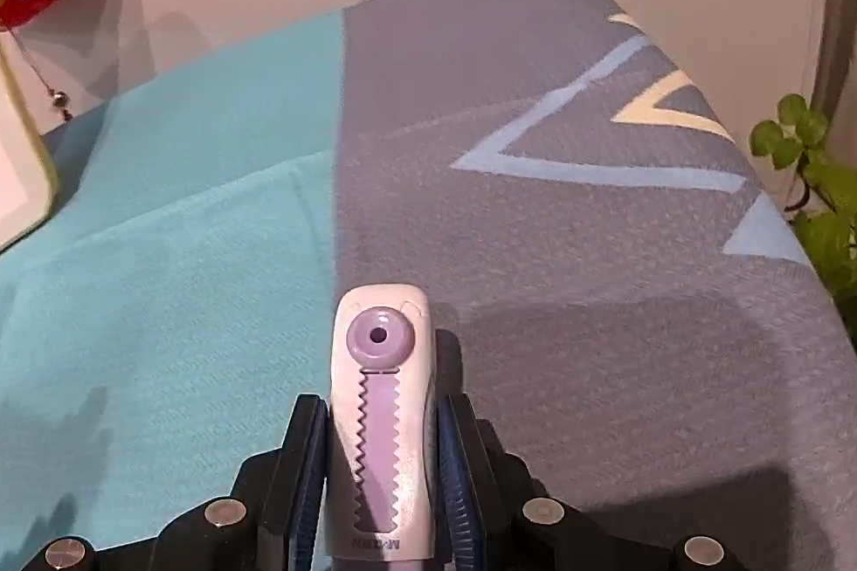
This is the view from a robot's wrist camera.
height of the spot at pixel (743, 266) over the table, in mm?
0
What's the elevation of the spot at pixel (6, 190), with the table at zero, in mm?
31
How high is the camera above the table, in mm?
131
